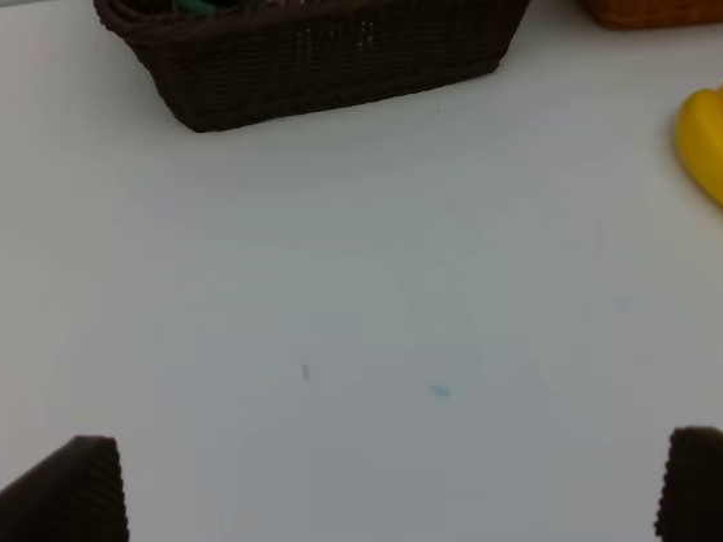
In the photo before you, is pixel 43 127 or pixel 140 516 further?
pixel 43 127

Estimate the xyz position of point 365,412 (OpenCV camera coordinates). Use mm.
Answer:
(2, 67, 374)

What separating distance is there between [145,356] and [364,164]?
0.18m

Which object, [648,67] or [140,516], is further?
[648,67]

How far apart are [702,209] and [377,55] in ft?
0.70

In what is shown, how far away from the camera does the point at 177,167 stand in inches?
18.83

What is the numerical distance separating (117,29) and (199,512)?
9.46 inches

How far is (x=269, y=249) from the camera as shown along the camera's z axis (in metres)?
0.44

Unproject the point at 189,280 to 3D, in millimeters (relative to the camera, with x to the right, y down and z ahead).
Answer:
(-92, 5, 423)

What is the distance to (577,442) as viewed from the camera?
1.200ft

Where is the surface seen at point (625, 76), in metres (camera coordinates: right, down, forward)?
(0.182, -0.134, 0.545)

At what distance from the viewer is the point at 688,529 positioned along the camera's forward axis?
0.11 meters

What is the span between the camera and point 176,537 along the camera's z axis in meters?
0.34

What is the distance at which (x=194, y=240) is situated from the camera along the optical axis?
441 millimetres

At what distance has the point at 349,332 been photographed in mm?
403

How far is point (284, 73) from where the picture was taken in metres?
0.47

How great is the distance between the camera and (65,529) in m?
0.10

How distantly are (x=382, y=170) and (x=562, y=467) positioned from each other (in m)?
0.21

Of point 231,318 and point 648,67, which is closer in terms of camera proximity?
point 231,318

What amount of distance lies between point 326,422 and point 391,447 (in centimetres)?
3.3

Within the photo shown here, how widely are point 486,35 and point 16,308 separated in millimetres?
315
